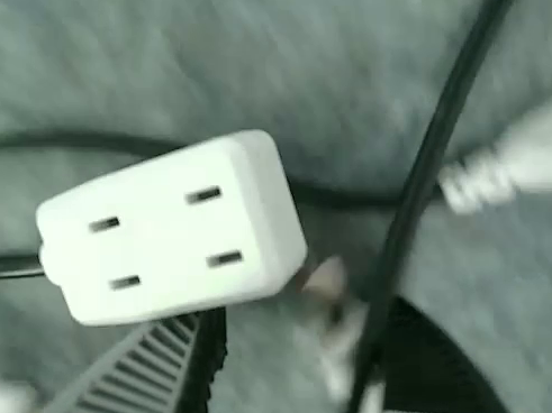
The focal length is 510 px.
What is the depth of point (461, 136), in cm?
11.0
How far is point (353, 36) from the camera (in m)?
0.100
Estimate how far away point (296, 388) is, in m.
0.121
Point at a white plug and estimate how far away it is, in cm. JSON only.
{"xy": [189, 230], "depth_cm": 8.7}
